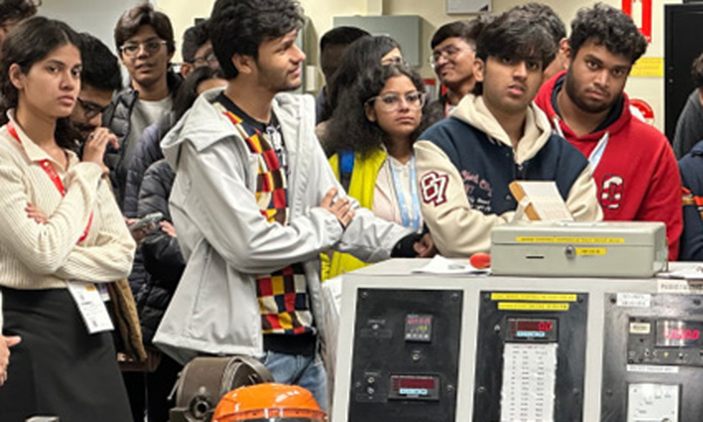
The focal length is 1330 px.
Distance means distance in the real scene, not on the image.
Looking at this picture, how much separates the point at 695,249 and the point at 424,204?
2.65ft

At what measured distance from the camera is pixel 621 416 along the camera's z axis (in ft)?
6.63

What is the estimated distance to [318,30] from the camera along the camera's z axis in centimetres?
820

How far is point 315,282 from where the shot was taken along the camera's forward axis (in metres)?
3.22

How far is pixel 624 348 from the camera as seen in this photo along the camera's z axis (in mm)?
2050

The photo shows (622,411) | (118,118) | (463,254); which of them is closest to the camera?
(622,411)

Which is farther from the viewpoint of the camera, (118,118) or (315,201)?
(118,118)

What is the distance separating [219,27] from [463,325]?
138 centimetres

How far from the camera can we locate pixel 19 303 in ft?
10.4

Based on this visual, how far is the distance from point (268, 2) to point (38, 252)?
81cm

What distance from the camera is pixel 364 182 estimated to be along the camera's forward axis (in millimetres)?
3781

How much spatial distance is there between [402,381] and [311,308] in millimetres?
1088

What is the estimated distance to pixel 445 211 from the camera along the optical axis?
9.70 feet

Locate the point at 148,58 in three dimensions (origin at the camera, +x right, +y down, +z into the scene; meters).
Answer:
(-0.74, -0.55, 4.84)

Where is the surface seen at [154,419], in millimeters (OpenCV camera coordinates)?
(-602, 638, 4102)

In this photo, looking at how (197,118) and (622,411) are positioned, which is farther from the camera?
(197,118)

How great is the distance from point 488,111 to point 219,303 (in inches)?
30.6

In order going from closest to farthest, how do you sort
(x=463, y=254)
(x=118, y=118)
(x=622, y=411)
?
(x=622, y=411) → (x=463, y=254) → (x=118, y=118)

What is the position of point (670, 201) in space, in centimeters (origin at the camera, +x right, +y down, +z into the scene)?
(81, -3, 337)

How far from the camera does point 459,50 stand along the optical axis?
16.1 feet

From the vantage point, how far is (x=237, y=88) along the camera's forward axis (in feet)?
10.6

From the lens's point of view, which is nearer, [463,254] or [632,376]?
[632,376]

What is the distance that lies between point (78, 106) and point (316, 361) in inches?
53.0
